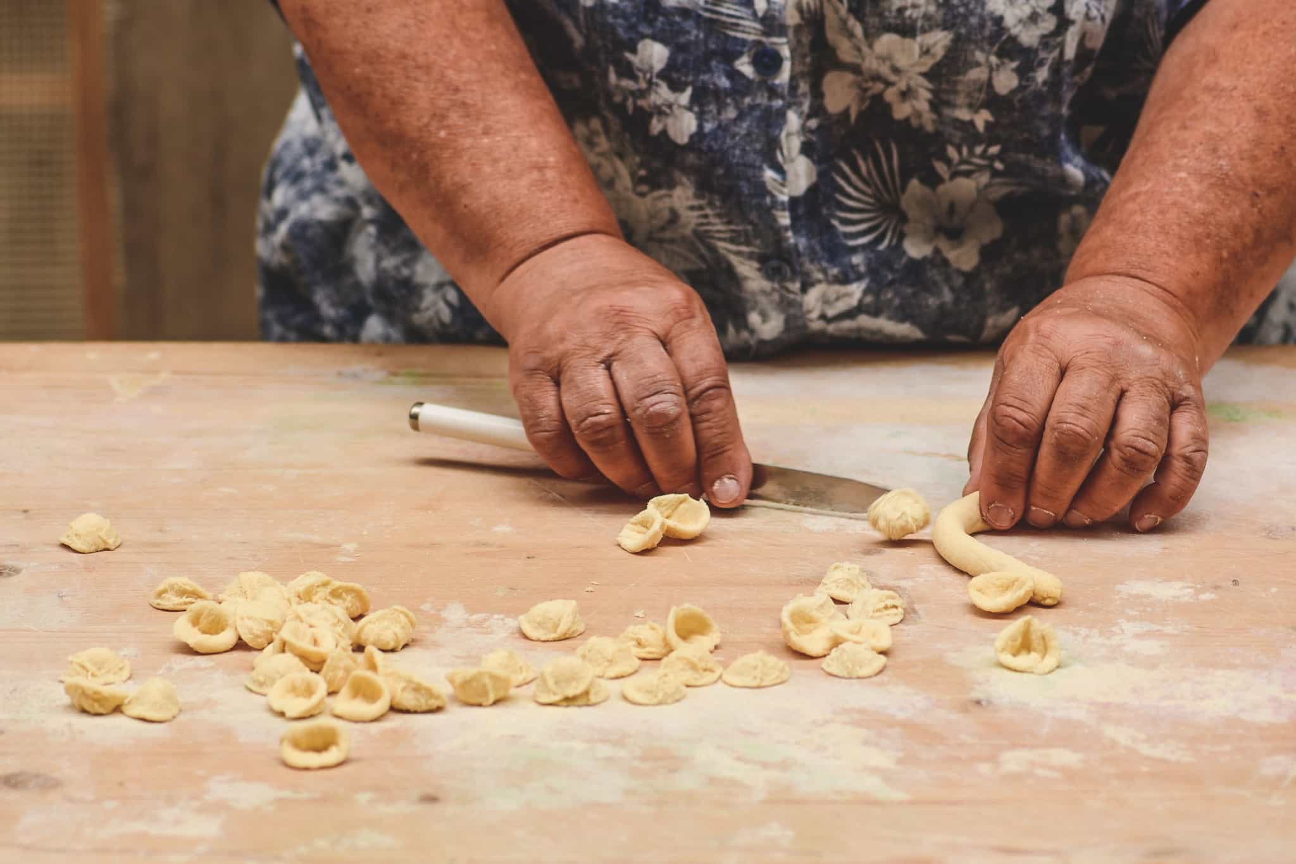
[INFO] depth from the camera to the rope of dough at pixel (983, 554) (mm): 752
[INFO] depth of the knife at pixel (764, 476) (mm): 840
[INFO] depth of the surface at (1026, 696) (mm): 665
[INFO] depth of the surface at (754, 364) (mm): 1056
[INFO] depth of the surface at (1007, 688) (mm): 671
